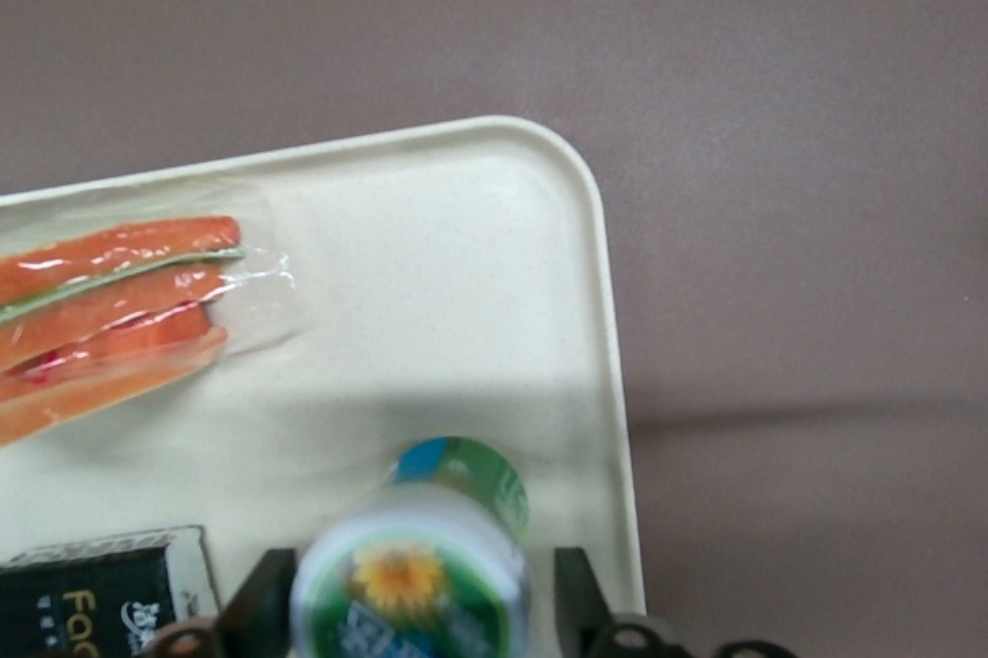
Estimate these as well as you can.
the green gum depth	14cm
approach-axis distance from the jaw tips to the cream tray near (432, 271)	7cm
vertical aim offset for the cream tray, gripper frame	Up: 7cm
